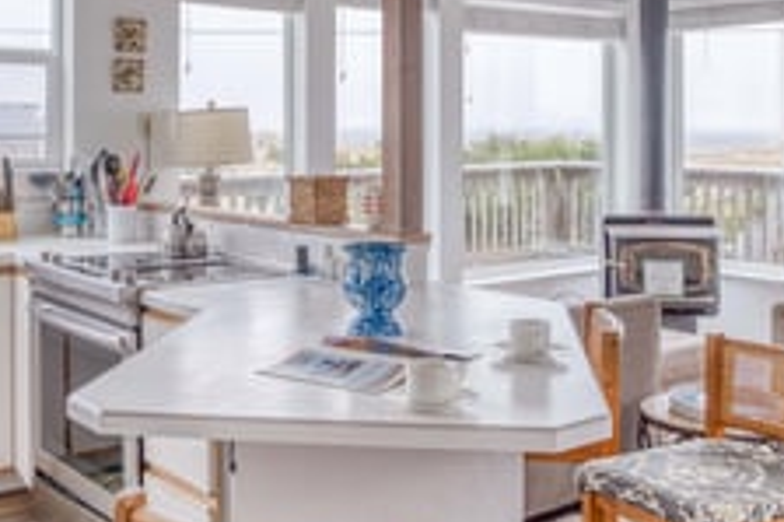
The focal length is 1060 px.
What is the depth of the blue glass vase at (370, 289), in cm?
231.8
